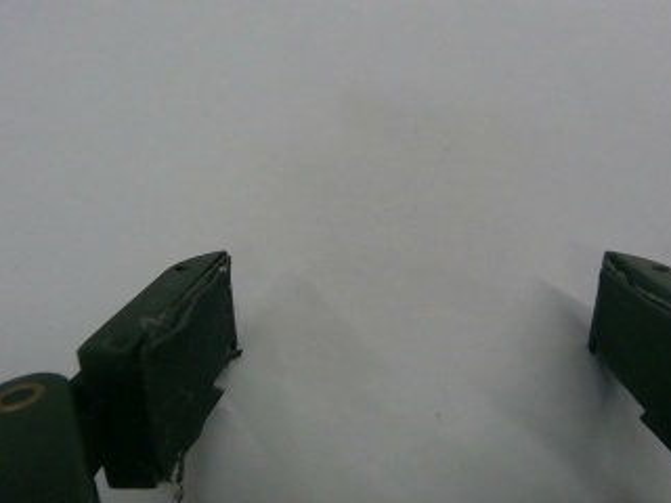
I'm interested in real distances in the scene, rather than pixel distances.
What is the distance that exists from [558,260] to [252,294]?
0.252 ft

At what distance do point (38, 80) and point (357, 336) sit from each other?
0.442 feet

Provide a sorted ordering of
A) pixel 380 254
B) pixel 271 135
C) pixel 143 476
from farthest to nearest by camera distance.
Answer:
pixel 271 135 → pixel 380 254 → pixel 143 476

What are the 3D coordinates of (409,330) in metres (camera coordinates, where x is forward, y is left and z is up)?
(0.105, -0.018, -0.018)

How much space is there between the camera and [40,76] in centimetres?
15.6

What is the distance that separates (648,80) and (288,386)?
0.475 ft

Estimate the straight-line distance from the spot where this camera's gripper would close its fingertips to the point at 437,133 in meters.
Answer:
0.049

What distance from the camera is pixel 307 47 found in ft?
0.510

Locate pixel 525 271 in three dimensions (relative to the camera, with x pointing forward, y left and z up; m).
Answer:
(0.110, -0.047, -0.005)

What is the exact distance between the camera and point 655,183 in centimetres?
11.9

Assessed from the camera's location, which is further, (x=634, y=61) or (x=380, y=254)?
(x=634, y=61)

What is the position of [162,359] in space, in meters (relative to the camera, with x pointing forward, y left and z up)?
(0.066, 0.024, -0.015)

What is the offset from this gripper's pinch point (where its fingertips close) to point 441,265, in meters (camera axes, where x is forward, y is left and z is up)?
(0.002, -0.008, 0.003)

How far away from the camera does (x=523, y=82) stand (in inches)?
5.54

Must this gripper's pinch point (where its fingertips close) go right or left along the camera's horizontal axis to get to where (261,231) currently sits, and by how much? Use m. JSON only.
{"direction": "left", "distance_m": 0.038}

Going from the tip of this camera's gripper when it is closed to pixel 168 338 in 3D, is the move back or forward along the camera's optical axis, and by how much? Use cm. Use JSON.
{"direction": "back", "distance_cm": 4.3}

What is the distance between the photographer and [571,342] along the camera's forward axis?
0.331 ft

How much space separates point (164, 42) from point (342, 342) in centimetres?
12.3

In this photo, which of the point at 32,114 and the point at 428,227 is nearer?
the point at 428,227

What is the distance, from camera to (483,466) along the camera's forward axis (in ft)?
0.297

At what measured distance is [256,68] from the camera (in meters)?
0.152

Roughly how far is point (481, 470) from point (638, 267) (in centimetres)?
5.0

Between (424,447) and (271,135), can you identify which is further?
(271,135)

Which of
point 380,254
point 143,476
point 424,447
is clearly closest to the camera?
point 143,476

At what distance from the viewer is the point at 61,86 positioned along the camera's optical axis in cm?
15.3

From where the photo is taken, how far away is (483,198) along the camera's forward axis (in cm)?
12.1

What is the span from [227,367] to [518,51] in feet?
0.440
